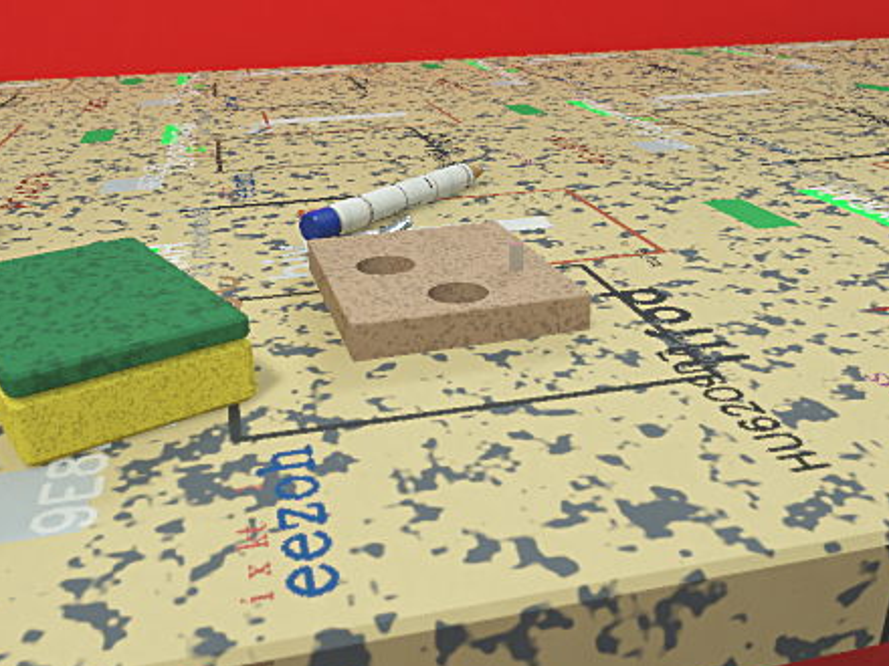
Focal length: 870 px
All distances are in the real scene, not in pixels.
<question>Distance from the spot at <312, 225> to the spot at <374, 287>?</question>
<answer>around 0.088 meters</answer>
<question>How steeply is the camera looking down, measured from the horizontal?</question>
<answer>around 23 degrees</answer>
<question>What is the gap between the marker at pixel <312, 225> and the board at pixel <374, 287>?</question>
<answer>around 0.027 meters</answer>
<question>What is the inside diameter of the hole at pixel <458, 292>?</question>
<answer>around 0.019 meters</answer>
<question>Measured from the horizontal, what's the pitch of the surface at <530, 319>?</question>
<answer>around 90 degrees</answer>
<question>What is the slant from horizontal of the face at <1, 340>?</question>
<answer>around 0 degrees</answer>
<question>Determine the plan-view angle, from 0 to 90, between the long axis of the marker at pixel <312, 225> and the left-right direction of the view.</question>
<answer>around 54 degrees</answer>
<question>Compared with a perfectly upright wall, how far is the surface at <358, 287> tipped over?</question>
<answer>around 90 degrees</answer>
